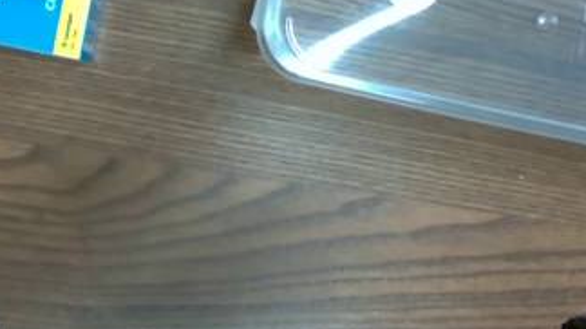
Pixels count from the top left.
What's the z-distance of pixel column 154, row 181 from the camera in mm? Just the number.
305
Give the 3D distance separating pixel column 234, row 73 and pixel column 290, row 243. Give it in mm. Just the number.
95
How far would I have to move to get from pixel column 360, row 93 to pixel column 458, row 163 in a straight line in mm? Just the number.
67
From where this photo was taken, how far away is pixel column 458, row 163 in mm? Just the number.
326
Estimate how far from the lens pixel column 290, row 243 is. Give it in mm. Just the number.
317
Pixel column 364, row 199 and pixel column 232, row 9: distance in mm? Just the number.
123
